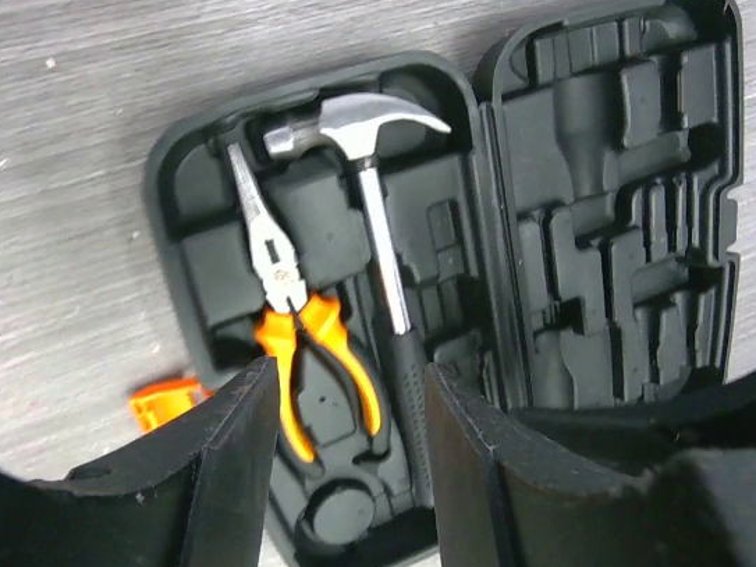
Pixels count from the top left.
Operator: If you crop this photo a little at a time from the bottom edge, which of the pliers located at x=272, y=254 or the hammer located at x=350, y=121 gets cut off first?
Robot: the pliers
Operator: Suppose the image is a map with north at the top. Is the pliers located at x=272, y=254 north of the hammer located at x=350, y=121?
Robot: no
